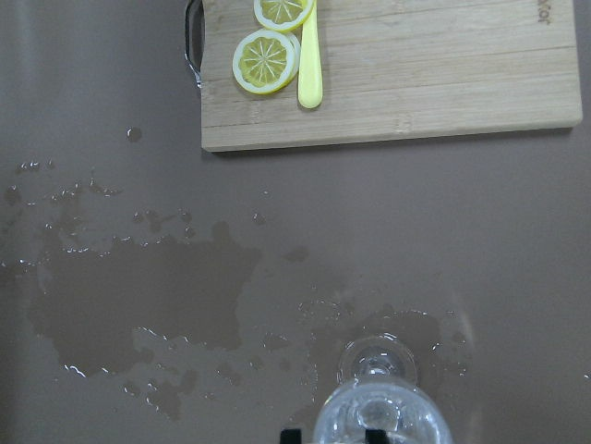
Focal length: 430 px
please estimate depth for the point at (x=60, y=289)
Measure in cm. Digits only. 43.2
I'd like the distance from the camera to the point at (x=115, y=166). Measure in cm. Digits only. 43.2
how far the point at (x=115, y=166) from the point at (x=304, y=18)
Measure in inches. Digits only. 9.2
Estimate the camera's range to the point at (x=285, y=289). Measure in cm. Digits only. 39.5
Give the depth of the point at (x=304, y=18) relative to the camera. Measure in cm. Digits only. 38.2
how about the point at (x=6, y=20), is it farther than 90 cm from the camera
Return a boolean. False
